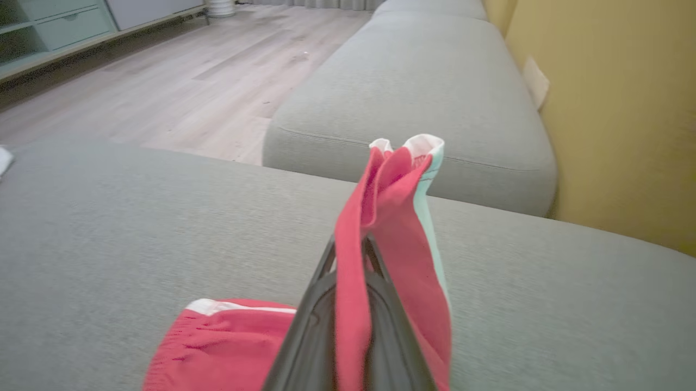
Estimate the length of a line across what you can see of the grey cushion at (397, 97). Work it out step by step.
Actual size ≈ 50.3 cm
Edges: (307, 81), (541, 123)
Size in the image = √((541 - 307)² + (123 - 81)²) = 238 px
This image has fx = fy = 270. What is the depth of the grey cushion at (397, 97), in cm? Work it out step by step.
Depth = focal length × actual size / size in the image = 270 × 50.3 / 238 = 57.1 cm
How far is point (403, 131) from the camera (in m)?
0.470
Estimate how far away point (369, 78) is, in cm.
58.9
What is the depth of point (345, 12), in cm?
287.4
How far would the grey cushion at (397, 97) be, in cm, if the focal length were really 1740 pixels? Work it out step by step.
Depth = focal length × actual size / size in the image = 1740 × 50.3 / 238 = 367.7 cm
